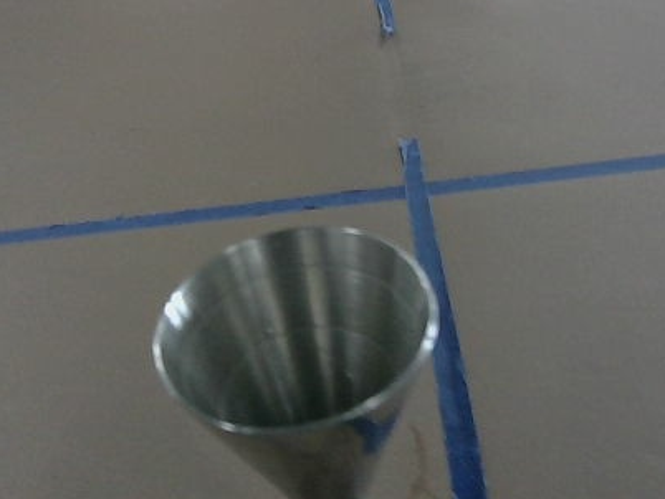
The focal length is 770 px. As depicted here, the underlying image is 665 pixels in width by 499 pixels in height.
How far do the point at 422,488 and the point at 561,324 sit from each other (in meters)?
0.082

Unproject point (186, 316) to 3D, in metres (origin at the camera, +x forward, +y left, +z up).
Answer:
(0.137, 0.026, -0.012)

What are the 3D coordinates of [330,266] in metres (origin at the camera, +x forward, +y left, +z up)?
(0.145, 0.000, -0.003)

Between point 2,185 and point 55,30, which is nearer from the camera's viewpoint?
point 2,185

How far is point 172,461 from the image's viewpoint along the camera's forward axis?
25.2 centimetres

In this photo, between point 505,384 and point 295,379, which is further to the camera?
point 505,384

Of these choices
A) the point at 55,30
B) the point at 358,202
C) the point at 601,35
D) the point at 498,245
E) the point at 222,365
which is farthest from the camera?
the point at 55,30

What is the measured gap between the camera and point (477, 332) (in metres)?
0.276

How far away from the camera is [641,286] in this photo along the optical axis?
0.925ft

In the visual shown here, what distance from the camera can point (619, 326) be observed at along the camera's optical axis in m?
0.269

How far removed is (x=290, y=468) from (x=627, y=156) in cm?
26.2

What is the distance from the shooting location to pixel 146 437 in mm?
261

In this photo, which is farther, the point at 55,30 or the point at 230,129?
the point at 55,30

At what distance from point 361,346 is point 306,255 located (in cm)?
2.1

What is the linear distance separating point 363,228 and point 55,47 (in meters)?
0.291

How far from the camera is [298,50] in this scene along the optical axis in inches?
18.10

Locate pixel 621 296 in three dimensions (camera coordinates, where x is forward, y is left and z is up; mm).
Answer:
(280, -106, -17)

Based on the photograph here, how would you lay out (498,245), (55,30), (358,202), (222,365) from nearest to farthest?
(222,365)
(498,245)
(358,202)
(55,30)

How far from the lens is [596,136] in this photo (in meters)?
0.356

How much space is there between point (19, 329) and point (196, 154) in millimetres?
125

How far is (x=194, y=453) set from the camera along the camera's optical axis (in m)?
0.254

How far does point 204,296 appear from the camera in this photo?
14.0 cm

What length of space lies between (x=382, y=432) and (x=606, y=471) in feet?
0.398
